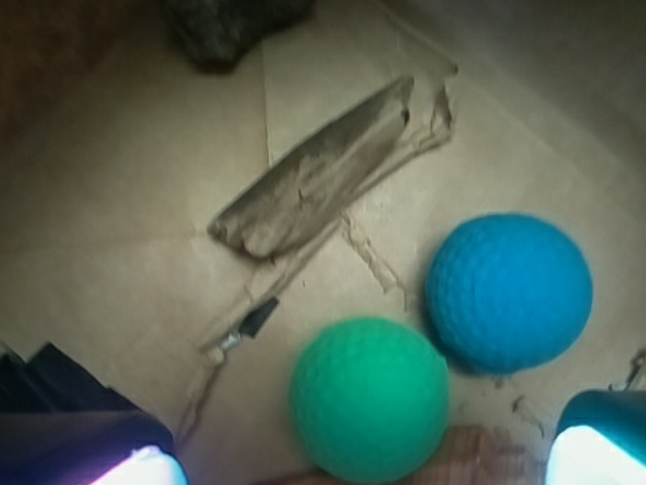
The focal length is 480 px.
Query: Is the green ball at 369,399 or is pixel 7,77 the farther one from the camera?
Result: pixel 7,77
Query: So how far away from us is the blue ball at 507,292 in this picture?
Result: 4.1 inches
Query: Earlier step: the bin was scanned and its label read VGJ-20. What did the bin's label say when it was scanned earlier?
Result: VGJ-20
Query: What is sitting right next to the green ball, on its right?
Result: A blue ball
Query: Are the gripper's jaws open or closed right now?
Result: The gripper is open, with its two sides spread wide apart.
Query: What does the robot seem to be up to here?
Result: It seems to be getting ready to pick up one of the items lying in front of it.
